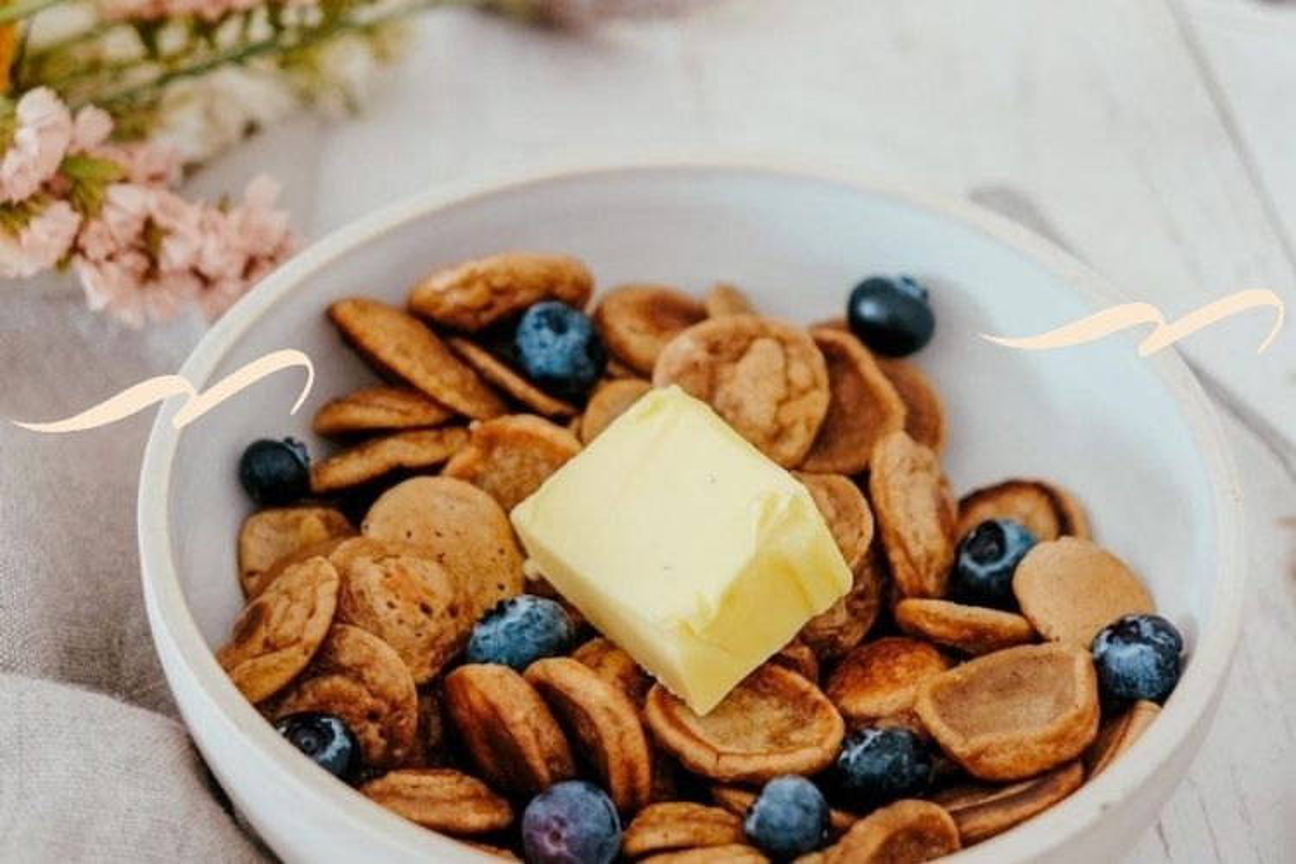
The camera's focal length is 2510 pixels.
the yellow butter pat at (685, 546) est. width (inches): 1.2
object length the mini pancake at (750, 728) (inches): 1.0
